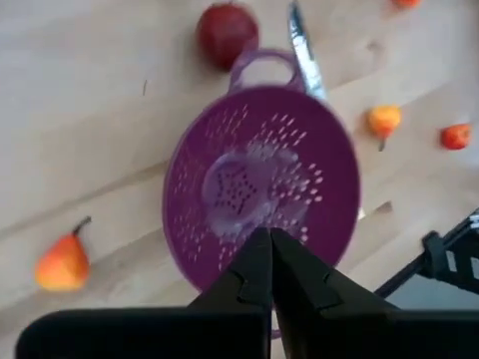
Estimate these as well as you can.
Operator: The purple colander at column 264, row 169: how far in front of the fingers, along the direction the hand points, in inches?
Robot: about 5.9 inches
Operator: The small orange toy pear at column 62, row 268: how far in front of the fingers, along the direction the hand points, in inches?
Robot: about 2.8 inches
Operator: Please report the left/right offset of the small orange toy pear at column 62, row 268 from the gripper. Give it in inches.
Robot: left by 4.7 inches
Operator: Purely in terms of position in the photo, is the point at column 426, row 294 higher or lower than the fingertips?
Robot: lower
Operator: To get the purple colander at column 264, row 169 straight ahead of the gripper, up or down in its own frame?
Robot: down
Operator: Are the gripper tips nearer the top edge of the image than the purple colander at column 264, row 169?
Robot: no
